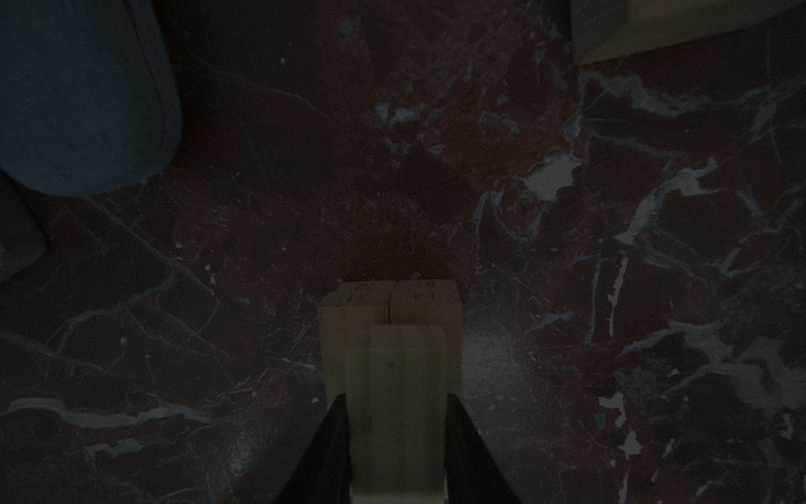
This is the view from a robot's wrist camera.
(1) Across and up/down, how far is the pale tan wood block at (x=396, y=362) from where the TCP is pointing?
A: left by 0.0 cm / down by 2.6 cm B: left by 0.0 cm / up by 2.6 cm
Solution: B: left by 0.0 cm / up by 2.6 cm
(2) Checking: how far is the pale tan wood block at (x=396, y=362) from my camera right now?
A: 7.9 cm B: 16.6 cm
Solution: A: 7.9 cm
